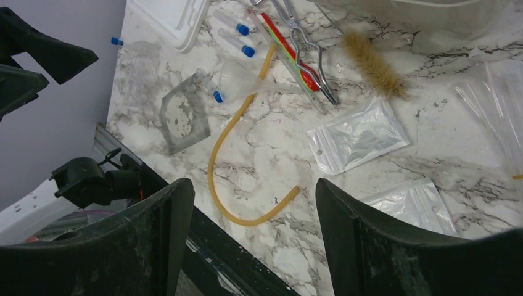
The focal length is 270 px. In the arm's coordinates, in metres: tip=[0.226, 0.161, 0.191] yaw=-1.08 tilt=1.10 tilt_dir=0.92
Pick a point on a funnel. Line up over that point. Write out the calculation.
Funnel: pixel (240, 82)
Going straight down, the gripper lands at: (363, 175)
Offset right in the image ~ -0.174 m
Offset up in the image ~ 0.136 m
Image right, in the arm's axes = (cos(yaw), sin(yaw)) = (cos(-1.08), sin(-1.08)) = (0.471, -0.882)
Image up, in the arm's axes = (-sin(yaw), cos(yaw)) = (0.882, 0.471)
Move = offset right * image right + offset up * image up = -0.174 * (0.471, -0.882) + 0.136 * (0.882, 0.471) = (0.038, 0.218) m
New position = tip + move = (0.226, 0.161) + (0.038, 0.218) = (0.264, 0.379) m
Length of the move = sqrt(0.038**2 + 0.218**2) = 0.221 m
Lined up already (within 0.02 m)? 0.221 >= 0.02, so no
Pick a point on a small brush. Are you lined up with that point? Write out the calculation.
Small brush: pixel (380, 76)
Going straight down, the gripper lands at: (363, 175)
Offset right in the image ~ 0.023 m
Offset up in the image ~ 0.101 m
Image right, in the arm's axes = (cos(yaw), sin(yaw)) = (cos(-1.08), sin(-1.08)) = (0.471, -0.882)
Image up, in the arm's axes = (-sin(yaw), cos(yaw)) = (0.882, 0.471)
Move = offset right * image right + offset up * image up = 0.023 * (0.471, -0.882) + 0.101 * (0.882, 0.471) = (0.100, 0.027) m
New position = tip + move = (0.226, 0.161) + (0.100, 0.027) = (0.326, 0.188) m
Length of the move = sqrt(0.100**2 + 0.027**2) = 0.104 m
Lined up (within 0.02 m)? 0.104 >= 0.02, so no
